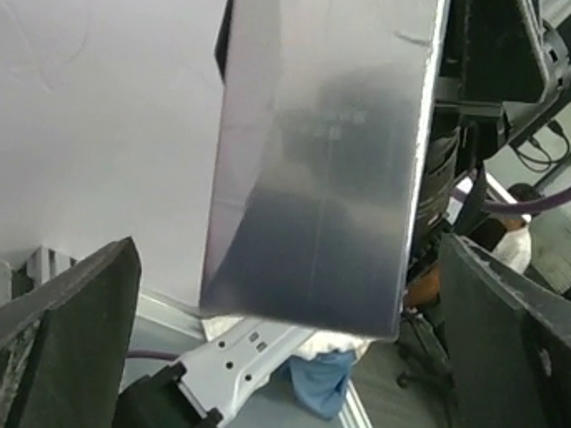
From the viewpoint, pixel column 395, row 377 is farther than pixel column 505, row 37 by approximately 3.42 m.
Measured from the camera, the farther of the box seen at column 352, row 50 and pixel column 415, row 377 is pixel column 415, row 377.
Measured from the camera, the closer of pixel column 362, row 362 and pixel column 105, row 283 is pixel column 105, row 283.
The distance between the camera and pixel column 358, row 64 comes out to 0.11 m.
The distance from the camera to pixel column 470, row 345 is 0.12 m.
As the crow flies, pixel column 415, row 377 to the box seen at column 352, row 50 is 3.84 m.
